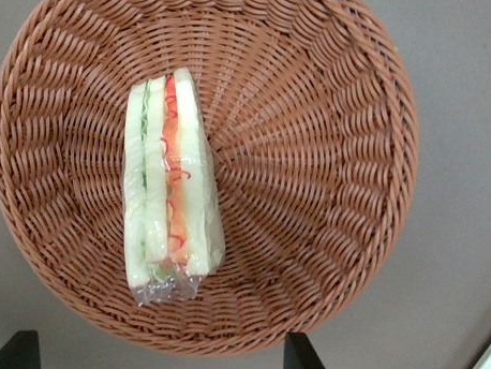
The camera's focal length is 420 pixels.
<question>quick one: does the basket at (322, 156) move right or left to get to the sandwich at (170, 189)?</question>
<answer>left</answer>
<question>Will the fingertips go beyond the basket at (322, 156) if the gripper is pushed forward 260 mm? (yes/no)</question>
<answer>yes</answer>
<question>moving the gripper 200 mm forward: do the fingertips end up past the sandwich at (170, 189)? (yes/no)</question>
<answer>yes</answer>
